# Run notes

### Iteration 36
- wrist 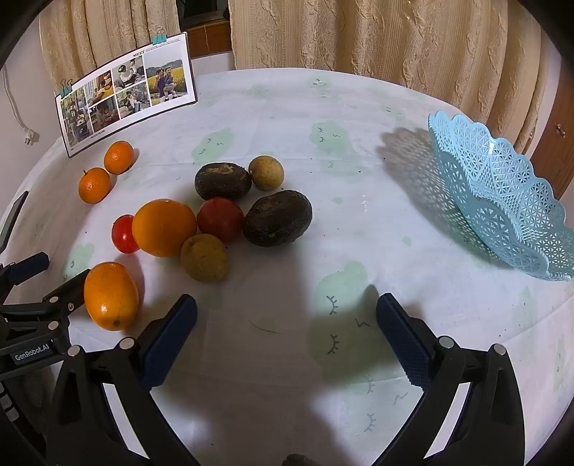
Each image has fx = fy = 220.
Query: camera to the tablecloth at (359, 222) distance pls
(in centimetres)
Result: 14.4 centimeters
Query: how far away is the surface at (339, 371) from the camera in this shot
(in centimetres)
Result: 9.1 centimeters
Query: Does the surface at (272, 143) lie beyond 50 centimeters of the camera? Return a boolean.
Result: False
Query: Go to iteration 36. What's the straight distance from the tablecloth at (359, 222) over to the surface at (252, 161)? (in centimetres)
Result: 8.9 centimeters
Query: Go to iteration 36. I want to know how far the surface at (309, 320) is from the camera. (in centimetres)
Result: 10.8 centimeters

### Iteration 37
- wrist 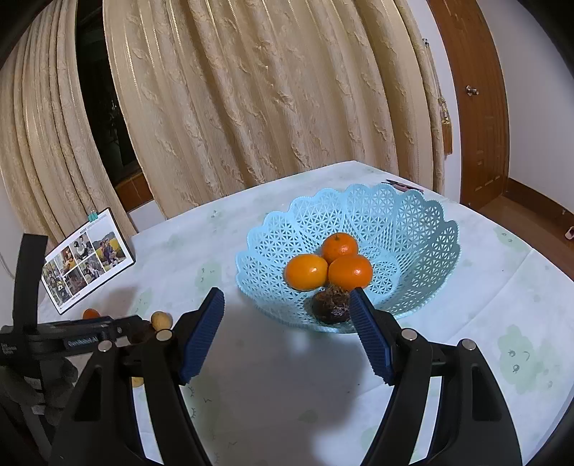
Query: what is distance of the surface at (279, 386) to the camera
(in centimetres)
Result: 14.3 centimeters
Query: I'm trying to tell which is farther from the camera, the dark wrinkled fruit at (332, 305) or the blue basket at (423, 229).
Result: The blue basket
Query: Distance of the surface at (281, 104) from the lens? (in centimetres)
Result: 59.5 centimeters

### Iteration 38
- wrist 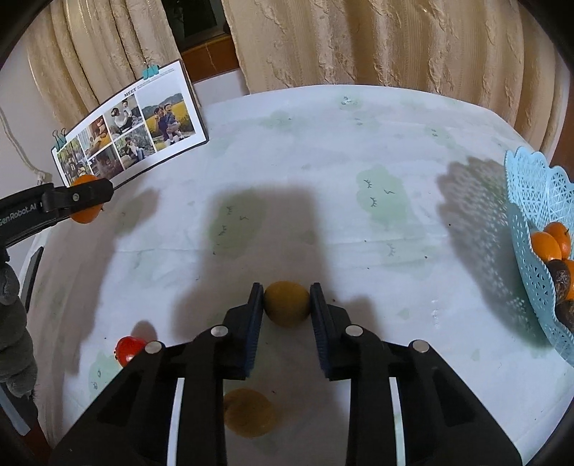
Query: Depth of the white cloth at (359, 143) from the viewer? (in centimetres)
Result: 21.7 centimeters
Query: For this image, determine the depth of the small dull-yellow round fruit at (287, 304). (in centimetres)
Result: 11.0 centimeters

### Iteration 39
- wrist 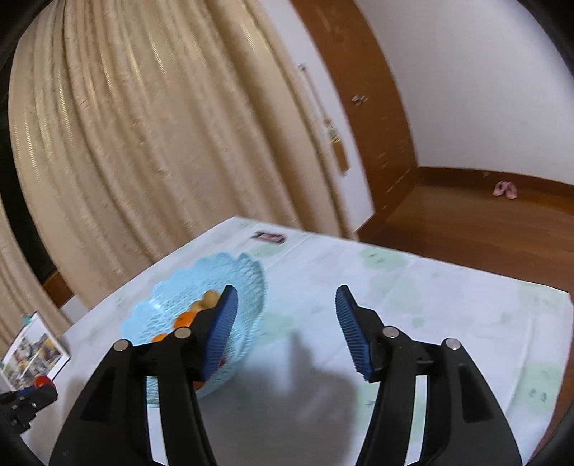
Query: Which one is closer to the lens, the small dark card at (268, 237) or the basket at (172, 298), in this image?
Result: The basket
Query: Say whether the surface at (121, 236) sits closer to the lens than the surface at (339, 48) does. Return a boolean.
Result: True
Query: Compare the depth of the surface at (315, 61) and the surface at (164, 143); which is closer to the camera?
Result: The surface at (164, 143)

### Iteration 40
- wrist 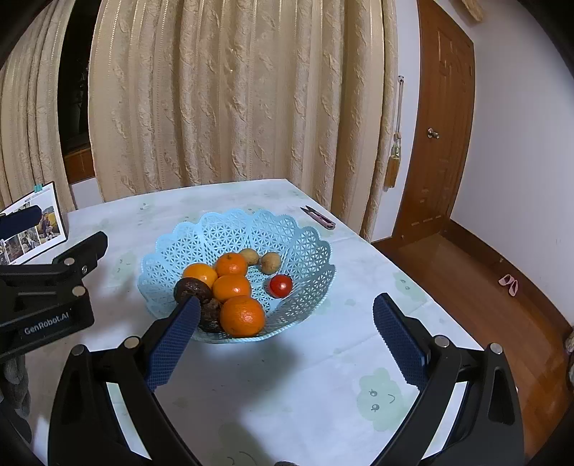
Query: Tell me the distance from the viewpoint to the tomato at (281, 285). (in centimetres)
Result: 24.2 centimeters
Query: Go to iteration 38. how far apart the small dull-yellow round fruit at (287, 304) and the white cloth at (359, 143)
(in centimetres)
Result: 19.0 centimeters
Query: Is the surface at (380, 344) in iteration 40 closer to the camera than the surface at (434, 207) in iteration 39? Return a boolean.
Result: True
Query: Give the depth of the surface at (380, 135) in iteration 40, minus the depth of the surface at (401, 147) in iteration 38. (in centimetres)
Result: 61.5 centimeters
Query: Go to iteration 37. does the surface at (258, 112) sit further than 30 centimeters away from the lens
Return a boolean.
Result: True
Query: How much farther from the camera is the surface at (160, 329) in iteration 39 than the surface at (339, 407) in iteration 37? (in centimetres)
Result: 13.1 centimeters
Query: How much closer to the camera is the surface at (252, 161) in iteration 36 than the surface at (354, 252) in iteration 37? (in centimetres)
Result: 5.9 centimeters
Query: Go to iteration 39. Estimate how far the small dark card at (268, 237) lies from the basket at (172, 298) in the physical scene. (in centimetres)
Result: 20.3 centimeters
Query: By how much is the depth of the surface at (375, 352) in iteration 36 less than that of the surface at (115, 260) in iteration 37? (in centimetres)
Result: 29.6 centimeters
